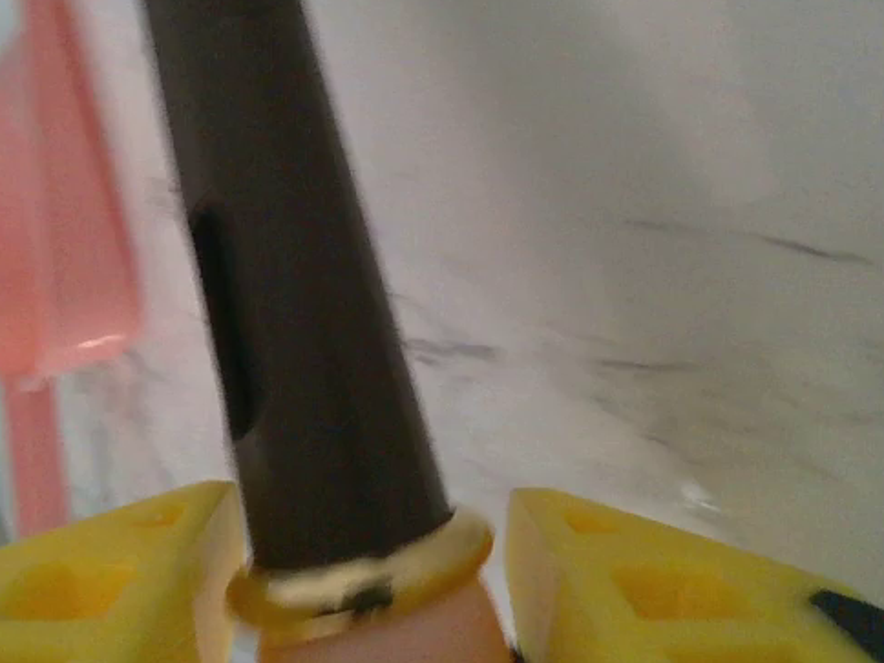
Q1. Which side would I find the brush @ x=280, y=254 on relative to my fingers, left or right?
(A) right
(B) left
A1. (B)

